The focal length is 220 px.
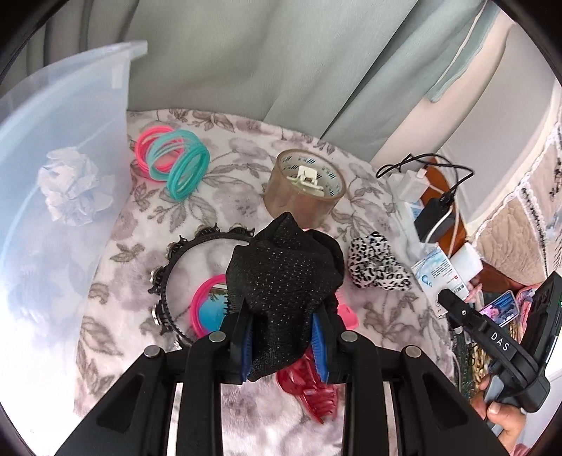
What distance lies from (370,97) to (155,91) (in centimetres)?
35.8

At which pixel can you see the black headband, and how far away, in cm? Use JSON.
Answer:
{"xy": [168, 268], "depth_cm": 16.8}

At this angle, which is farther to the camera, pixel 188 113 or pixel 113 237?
pixel 188 113

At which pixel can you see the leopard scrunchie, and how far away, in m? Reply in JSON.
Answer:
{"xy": [376, 263], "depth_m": 0.228}

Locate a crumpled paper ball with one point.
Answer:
(70,189)

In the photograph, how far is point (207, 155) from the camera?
8.14 inches

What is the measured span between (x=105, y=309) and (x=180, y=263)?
8.6cm

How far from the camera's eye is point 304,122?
0.327m

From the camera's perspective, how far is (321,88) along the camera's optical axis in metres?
0.260

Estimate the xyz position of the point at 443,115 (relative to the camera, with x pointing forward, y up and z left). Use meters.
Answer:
(0.280, 0.250, -0.326)

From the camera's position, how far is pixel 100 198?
0.460 feet

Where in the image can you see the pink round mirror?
(207, 309)

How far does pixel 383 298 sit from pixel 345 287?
58 millimetres

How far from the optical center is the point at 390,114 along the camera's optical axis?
301 millimetres

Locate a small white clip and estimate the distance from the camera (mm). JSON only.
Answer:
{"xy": [307, 177], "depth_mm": 237}

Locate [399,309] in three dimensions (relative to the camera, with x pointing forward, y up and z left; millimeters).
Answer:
(232, -87, -150)

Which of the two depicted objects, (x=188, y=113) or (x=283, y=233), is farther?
(x=188, y=113)

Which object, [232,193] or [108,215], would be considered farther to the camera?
[232,193]

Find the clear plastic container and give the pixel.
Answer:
(59, 147)

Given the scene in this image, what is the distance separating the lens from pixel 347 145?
0.375 meters

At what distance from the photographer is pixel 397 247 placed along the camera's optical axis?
0.295 m

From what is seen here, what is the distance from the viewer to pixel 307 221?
9.36 inches

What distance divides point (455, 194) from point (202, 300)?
0.343 metres
